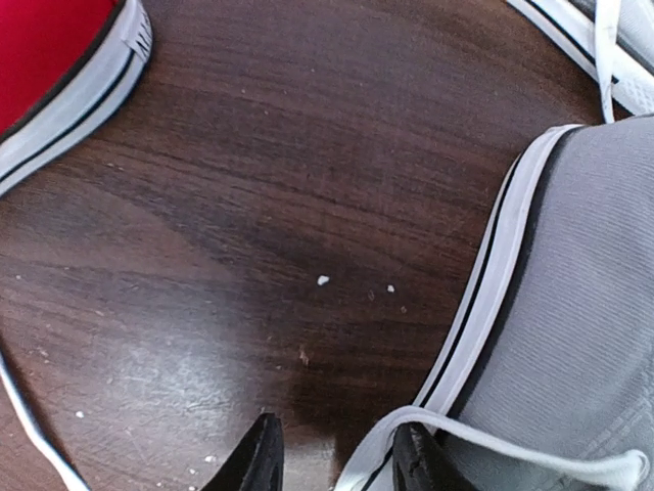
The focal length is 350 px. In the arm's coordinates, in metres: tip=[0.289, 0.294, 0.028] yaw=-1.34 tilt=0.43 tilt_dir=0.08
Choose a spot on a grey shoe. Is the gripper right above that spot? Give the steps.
Grey shoe: at (536, 391)
Going straight down, the gripper lands at: (334, 407)
Error right in the picture ~ 0.048 m
Error up in the picture ~ 0.016 m
Picture right, in the arm's axes = (cos(yaw), sin(yaw)) = (cos(-1.34), sin(-1.34)) = (0.229, -0.973)
Picture up, in the arm's axes = (-sin(yaw), cos(yaw)) = (0.973, 0.229)
Move = error right * picture right + error up * picture up = 0.048 * (0.229, -0.973) + 0.016 * (0.973, 0.229) = (0.027, -0.043) m
Goal = tip + move = (0.289, 0.294) + (0.027, -0.043) = (0.316, 0.251) m
Length of the move = sqrt(0.027**2 + (-0.043)**2) = 0.051 m
Lined up (within 0.02 m)? 0.051 >= 0.02, so no
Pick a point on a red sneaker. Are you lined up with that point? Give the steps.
Red sneaker: at (74, 55)
Going straight down, the gripper lands at: (334, 407)
Error right in the picture ~ -0.071 m
Error up in the picture ~ 0.106 m
Picture right, in the arm's axes = (cos(yaw), sin(yaw)) = (cos(-1.34), sin(-1.34)) = (0.229, -0.973)
Picture up, in the arm's axes = (-sin(yaw), cos(yaw)) = (0.973, 0.229)
Move = error right * picture right + error up * picture up = -0.071 * (0.229, -0.973) + 0.106 * (0.973, 0.229) = (0.087, 0.093) m
Goal = tip + move = (0.289, 0.294) + (0.087, 0.093) = (0.376, 0.387) m
Length of the move = sqrt(0.087**2 + 0.093**2) = 0.127 m
Lined up (within 0.02 m)? 0.127 >= 0.02, so no
